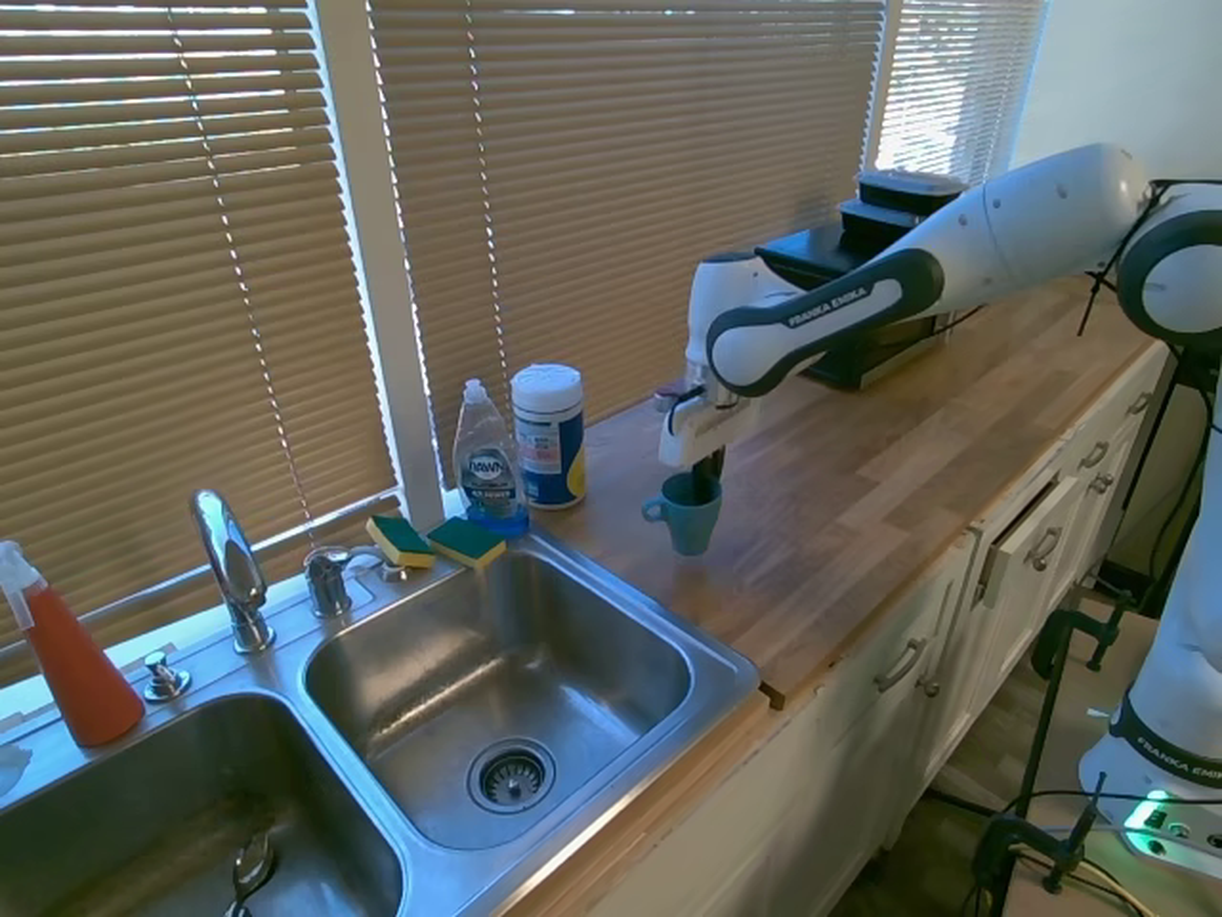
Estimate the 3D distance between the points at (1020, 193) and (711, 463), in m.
0.48
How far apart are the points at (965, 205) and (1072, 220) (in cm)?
9.2
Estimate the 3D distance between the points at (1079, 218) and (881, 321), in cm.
17.8
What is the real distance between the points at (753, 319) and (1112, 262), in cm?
31.9
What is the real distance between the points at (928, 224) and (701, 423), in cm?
35.0
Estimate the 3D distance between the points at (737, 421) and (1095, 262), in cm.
45.5
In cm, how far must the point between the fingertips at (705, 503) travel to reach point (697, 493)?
2.2
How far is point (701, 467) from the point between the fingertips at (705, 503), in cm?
6.9
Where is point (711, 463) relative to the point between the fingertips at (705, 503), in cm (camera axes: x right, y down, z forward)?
0.2, -5.6, -4.7
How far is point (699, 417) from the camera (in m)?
0.95
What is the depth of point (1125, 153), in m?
0.64
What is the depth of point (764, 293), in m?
0.89
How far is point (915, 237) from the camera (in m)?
0.72
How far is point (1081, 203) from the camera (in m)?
0.65
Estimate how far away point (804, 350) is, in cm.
78.2
